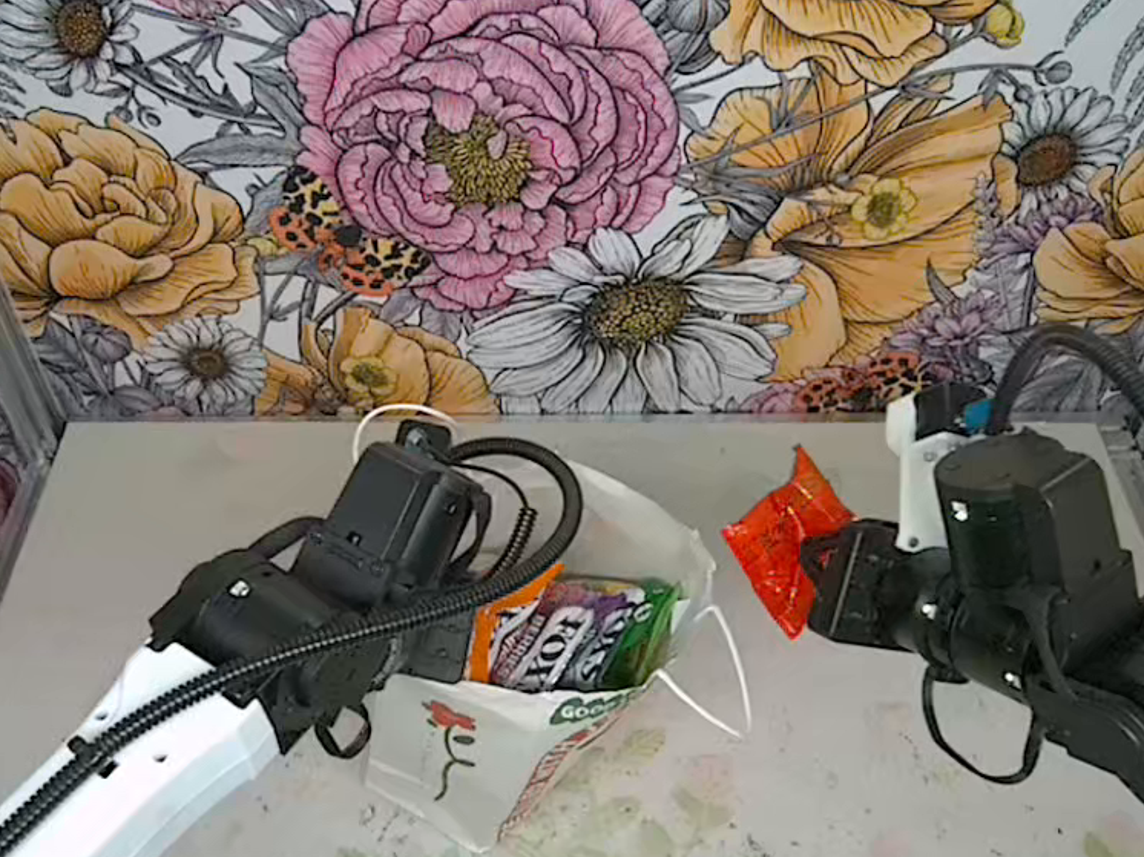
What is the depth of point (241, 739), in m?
0.484
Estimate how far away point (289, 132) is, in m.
1.008
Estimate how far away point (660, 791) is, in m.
0.970
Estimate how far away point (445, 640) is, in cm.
68.3
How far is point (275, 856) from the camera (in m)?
0.927
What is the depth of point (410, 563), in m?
0.574
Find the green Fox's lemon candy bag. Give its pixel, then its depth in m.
(641, 643), 0.834 m
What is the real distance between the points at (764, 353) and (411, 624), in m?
0.710
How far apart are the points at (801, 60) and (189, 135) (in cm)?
52.3
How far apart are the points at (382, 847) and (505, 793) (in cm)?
14.7
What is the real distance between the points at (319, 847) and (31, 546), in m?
0.453
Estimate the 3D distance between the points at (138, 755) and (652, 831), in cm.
55.8
